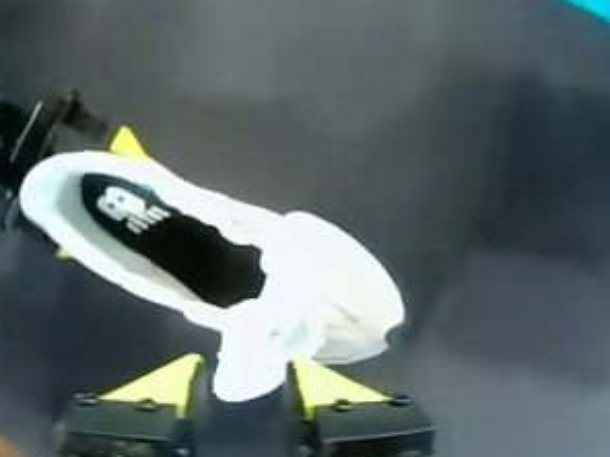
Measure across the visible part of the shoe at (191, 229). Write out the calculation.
Actual span ≈ 21.9 cm
Edge pixels: (109, 153), (335, 363)
Span in pixels = sqrt((335 - 109)^2 + (363 - 153)^2) = 309 px
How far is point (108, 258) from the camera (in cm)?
30.7
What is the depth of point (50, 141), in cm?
34.3
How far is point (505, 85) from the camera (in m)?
0.315
